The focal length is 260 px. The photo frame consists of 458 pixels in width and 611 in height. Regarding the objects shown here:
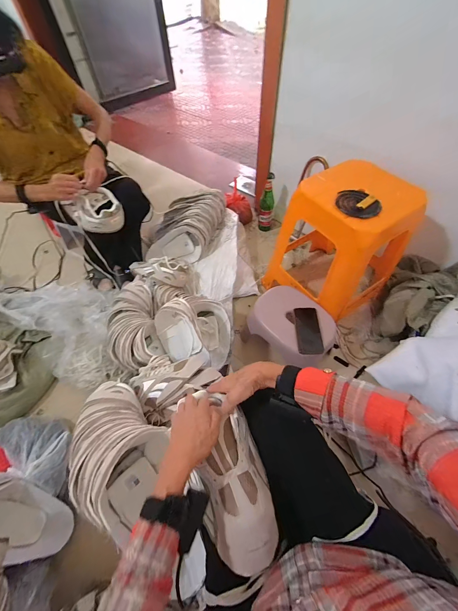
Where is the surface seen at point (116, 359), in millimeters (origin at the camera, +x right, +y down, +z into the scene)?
(-365, 176, 837)

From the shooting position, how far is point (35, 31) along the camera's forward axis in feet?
5.918

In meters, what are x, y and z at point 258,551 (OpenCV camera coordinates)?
(0.041, 0.345, 0.361)

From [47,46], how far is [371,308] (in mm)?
2796

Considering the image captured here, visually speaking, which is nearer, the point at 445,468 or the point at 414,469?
the point at 445,468

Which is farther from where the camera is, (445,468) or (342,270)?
(342,270)

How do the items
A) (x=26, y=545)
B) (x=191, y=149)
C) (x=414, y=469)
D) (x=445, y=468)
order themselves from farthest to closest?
(x=191, y=149), (x=26, y=545), (x=414, y=469), (x=445, y=468)

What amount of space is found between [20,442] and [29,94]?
113.4 cm

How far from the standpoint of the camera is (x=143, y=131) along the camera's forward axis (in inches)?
89.20

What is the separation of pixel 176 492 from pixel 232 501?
0.092m

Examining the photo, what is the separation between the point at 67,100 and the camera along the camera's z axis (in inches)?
36.45

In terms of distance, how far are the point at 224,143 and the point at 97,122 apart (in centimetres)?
134.3

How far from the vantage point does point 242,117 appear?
7.722 ft

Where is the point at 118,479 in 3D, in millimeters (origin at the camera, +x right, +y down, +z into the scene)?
(-206, 323, 478)

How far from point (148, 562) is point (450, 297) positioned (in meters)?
1.145

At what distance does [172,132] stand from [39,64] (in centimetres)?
158.1

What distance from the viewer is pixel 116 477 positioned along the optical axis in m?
0.480

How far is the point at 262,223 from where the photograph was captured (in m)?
1.357

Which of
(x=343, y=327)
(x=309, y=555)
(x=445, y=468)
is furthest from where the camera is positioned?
(x=343, y=327)

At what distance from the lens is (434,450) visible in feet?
0.857

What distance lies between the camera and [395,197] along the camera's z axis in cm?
77.8

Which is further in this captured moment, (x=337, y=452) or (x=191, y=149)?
(x=191, y=149)

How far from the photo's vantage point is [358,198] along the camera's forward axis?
71.6 cm
